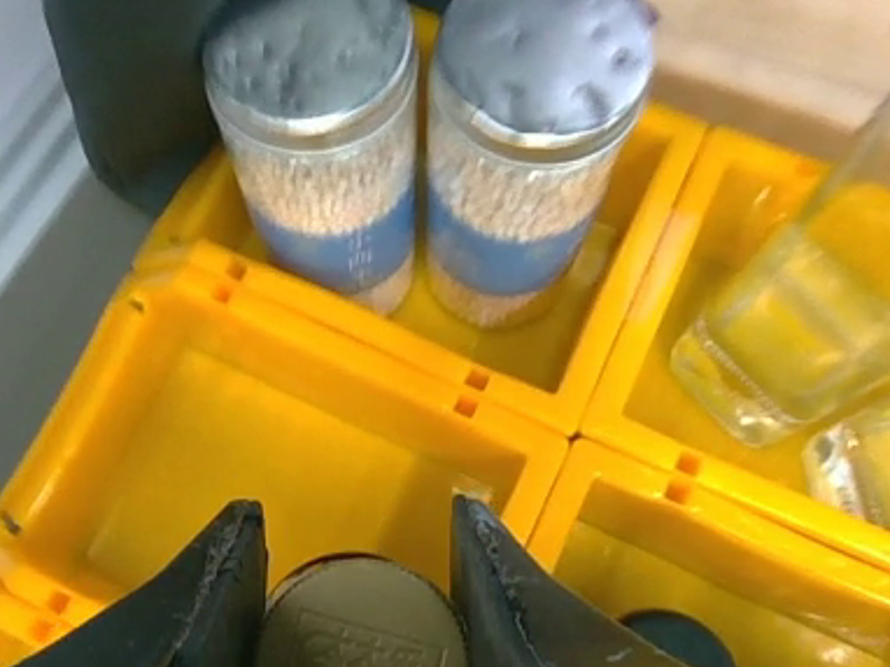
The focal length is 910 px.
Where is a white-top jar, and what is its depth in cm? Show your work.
Position in the image: (539, 78)
Edge pixels: (429, 97), (606, 175)
Apparent span = √((606 − 429)² + (175 − 97)²) = 193 px
True span ≈ 5.4 cm
Depth = focal length × true span ÷ apparent span = 910 × 5.4 ÷ 193 = 25.5 cm
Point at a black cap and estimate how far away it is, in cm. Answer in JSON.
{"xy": [364, 642], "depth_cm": 11.7}
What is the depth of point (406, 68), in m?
0.238
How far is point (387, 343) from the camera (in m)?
0.295
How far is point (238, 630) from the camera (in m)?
0.113
